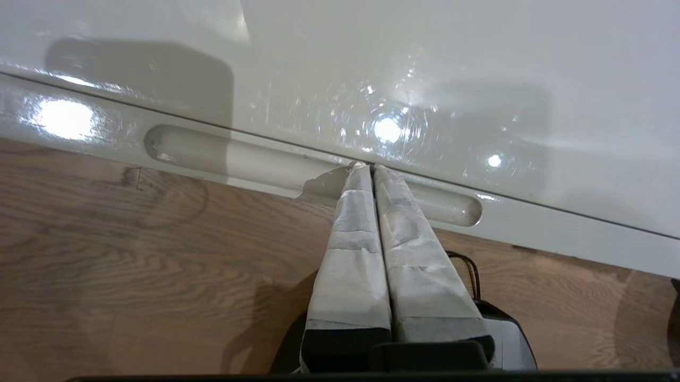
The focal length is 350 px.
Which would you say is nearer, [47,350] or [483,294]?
[47,350]

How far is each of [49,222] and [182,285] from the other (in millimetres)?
271

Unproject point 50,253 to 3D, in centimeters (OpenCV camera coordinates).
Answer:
(-56.1, 11.0, 66.2)

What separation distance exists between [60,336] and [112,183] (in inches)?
13.19

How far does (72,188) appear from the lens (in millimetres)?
648

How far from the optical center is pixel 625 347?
1.01m

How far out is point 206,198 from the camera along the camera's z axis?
693 mm

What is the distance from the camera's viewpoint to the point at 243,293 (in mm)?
746

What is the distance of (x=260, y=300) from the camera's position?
2.481 feet

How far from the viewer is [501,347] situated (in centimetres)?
59.4

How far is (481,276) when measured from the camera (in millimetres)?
855

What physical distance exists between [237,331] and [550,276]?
2.603 ft

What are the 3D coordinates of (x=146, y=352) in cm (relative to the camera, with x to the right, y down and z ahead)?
(-41.4, 33.2, 73.1)

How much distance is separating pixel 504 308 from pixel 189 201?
80.4cm

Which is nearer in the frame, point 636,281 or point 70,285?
point 70,285

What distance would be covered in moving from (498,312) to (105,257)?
758 millimetres

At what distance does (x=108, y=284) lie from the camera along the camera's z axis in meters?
0.69

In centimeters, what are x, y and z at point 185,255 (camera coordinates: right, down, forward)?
(-31.8, 12.1, 70.8)

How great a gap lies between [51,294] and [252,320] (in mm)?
395

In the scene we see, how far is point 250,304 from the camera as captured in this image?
75.4 centimetres
